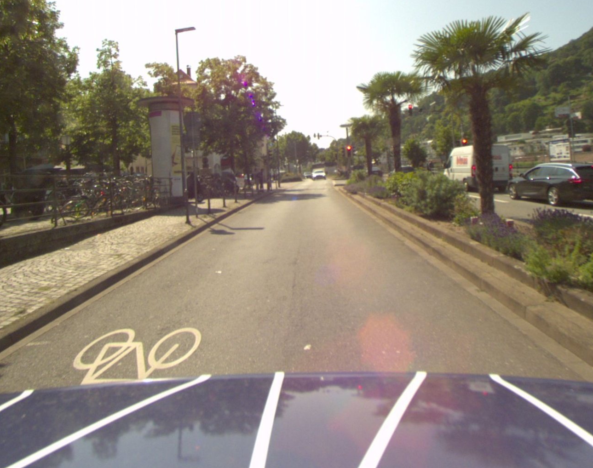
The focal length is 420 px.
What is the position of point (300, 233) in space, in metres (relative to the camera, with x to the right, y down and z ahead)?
(0.08, -0.05, 10.71)

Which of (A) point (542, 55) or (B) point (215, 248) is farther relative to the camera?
(B) point (215, 248)

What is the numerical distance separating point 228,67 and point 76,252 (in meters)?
19.0

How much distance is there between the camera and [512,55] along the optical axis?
6.76 metres

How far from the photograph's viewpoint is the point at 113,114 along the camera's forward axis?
2118 centimetres

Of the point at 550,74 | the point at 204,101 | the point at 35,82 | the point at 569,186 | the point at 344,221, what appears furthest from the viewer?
the point at 204,101

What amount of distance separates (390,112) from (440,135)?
2869cm

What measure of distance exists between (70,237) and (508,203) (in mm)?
16336

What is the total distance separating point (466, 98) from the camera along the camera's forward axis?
7233 mm

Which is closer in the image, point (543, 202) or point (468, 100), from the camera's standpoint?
point (468, 100)

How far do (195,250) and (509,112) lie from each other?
6.48 meters

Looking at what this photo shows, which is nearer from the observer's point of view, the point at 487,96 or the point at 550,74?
the point at 550,74

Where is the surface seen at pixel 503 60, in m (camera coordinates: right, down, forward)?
(3.48, -2.92, 6.85)

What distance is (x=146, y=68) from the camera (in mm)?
29975

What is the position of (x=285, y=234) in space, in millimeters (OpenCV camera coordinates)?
(-292, -23, 10637)

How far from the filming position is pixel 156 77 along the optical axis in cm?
2953

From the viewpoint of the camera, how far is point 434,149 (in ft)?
138

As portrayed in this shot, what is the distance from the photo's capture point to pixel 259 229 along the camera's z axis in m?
11.4

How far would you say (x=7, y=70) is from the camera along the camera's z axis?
13.7 meters

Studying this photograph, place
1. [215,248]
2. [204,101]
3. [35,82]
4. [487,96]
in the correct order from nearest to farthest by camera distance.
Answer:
[487,96]
[215,248]
[35,82]
[204,101]

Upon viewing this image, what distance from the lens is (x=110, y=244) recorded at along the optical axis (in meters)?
9.05

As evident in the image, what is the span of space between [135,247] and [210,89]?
17.5m

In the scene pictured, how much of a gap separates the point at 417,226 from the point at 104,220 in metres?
8.11
